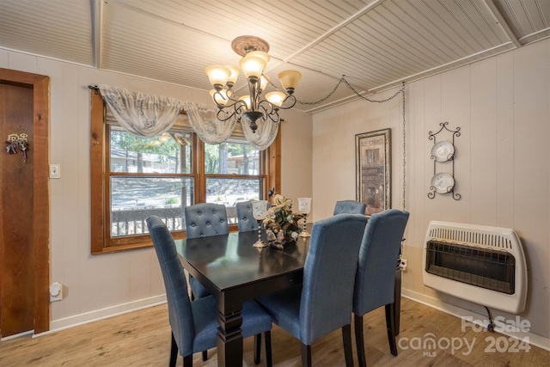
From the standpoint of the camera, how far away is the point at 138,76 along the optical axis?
2.67 m

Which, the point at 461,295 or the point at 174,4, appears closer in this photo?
the point at 174,4

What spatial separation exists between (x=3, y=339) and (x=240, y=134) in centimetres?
292

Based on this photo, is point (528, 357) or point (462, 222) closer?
point (528, 357)

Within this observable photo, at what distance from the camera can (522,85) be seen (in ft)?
6.91

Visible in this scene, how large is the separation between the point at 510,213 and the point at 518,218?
6cm

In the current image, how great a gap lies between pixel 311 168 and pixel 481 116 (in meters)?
2.19

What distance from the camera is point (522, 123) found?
6.90ft

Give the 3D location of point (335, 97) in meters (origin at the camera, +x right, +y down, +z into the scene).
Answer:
(0.79, -1.12, 3.35)

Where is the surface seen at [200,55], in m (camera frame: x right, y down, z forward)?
(-0.65, -1.12, 2.25)

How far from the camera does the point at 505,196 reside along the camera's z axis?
85.7 inches

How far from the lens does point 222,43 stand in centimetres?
205

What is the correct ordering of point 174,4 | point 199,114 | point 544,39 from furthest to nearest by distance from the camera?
point 199,114 > point 544,39 > point 174,4

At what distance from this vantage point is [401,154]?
292 cm

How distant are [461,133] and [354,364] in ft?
7.25

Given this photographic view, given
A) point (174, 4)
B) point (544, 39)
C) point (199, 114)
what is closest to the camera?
point (174, 4)

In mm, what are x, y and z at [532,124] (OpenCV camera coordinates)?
(2048, -472, 2055)

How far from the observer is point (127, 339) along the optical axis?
2.12m

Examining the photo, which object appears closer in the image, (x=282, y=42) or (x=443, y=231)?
(x=282, y=42)

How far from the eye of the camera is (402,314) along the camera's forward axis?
98.7 inches

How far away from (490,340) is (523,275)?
0.60m

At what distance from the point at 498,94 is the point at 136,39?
3032mm

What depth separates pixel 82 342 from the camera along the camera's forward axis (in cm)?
208
